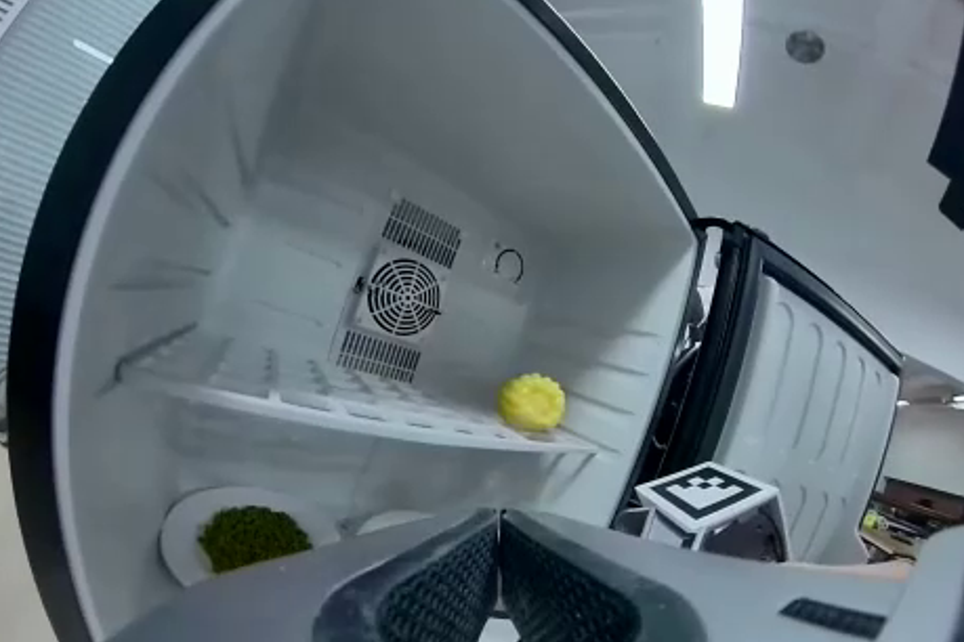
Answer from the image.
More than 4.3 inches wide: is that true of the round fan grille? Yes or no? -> no
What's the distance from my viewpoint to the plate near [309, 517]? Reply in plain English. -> The plate near [309, 517] sits 10.5 inches from the camera.
